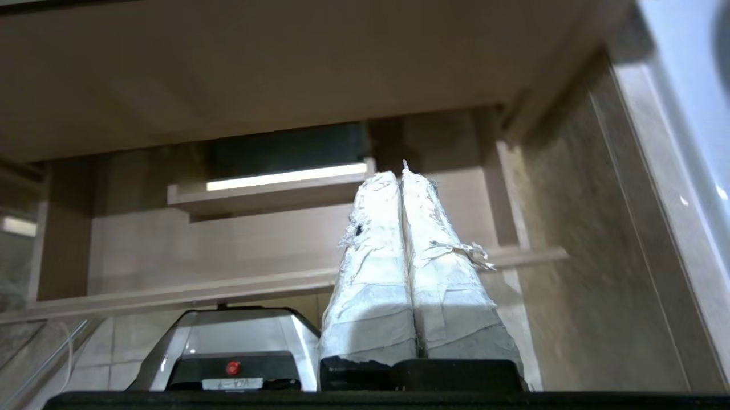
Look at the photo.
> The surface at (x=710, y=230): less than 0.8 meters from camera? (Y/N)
Y
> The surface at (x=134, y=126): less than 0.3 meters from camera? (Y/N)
N
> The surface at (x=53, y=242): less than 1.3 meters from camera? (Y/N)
Y
